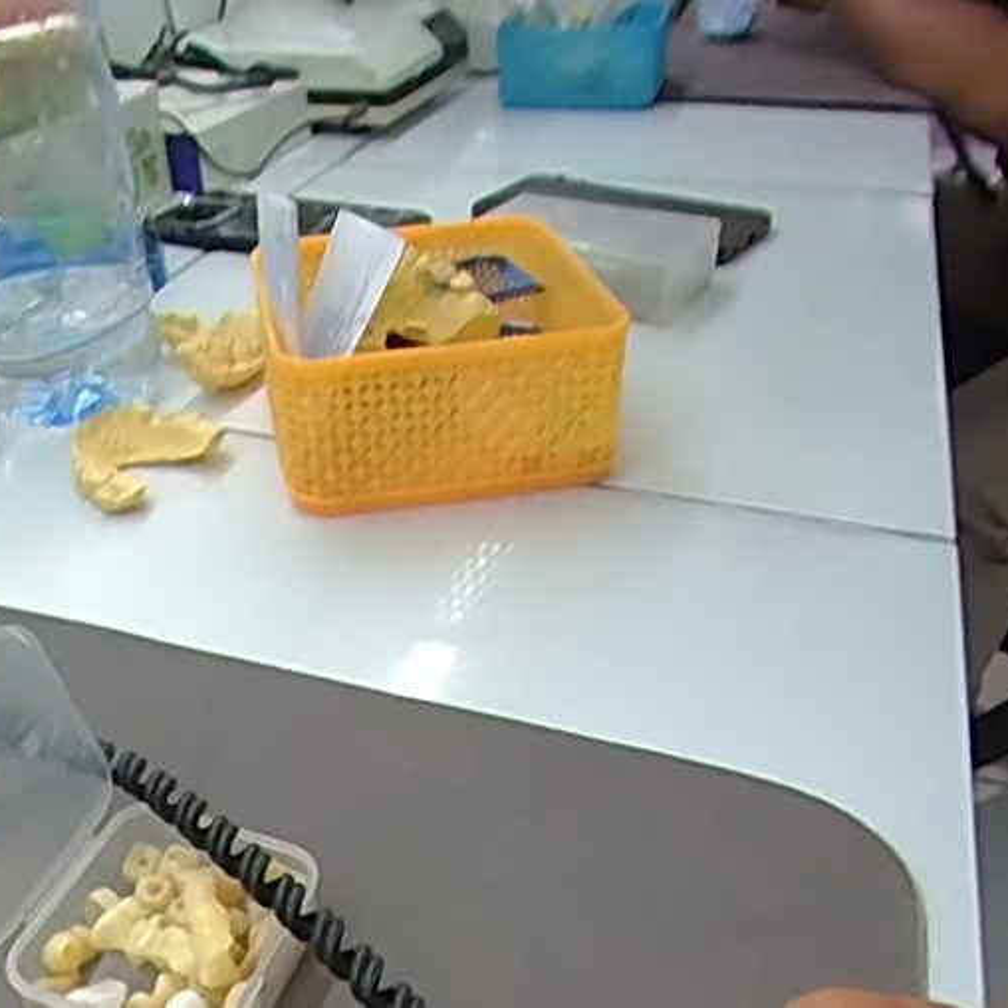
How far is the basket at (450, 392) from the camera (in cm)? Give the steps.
Opposite edges: (264, 360), (625, 360)
True span ≈ 15.0 cm
Span in the image = 625 − 264 = 361 px
Focal length ≈ 1140 px
Distance = focal length × true span / span in the image = 1140 × 15.0 / 361 = 47.4 cm
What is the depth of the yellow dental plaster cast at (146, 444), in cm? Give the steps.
Opposite edges: (70, 441), (220, 441)
True span ≈ 6.0 cm
Span in the image = 220 − 70 = 150 px
Distance = focal length × true span / span in the image = 1140 × 6.0 / 150 = 45.6 cm
